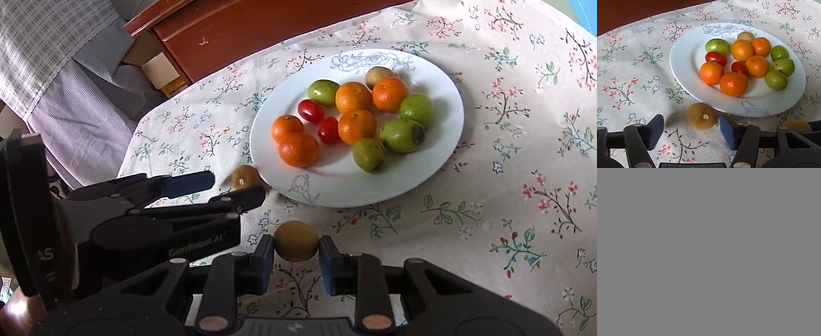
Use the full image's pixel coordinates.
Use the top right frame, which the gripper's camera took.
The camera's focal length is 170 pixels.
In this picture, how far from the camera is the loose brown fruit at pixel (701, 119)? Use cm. I'd say 15.4 centimetres.
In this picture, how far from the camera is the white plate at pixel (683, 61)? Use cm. I'd say 22.6 centimetres.
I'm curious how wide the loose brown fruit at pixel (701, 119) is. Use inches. That'd be about 1.2 inches.
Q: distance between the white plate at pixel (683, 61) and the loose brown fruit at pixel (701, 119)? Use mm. I'd say 97 millimetres.
